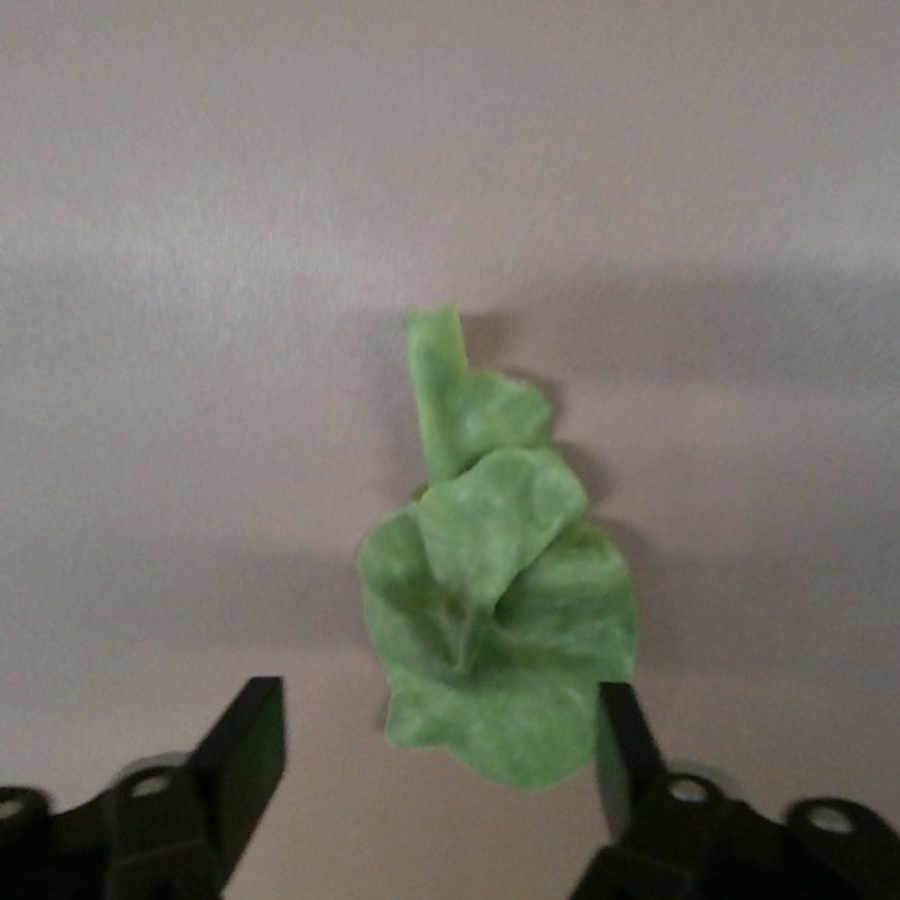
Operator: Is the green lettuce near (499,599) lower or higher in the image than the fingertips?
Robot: Higher.
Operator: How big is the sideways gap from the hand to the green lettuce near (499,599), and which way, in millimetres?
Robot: Right: 14 millimetres.
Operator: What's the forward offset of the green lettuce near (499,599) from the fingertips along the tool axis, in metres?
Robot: 0.048 metres.
